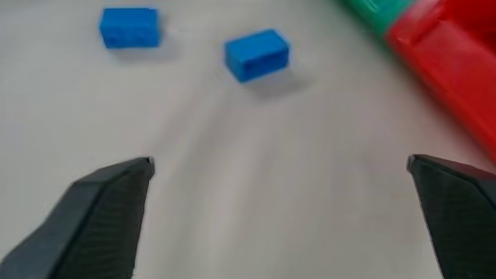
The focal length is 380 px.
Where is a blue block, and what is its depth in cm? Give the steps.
Location: (261, 53)
Edge pixels: (227, 65), (287, 44)
Size in pixels = √((287 - 227)² + (65 - 44)²) = 64 px
Real size ≈ 3.5 cm
Distance = focal length · real size / size in pixels = 380 · 3.5 / 64 = 20.8 cm
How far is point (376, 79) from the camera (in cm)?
21.4
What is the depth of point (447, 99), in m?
0.179
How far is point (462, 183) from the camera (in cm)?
7.7
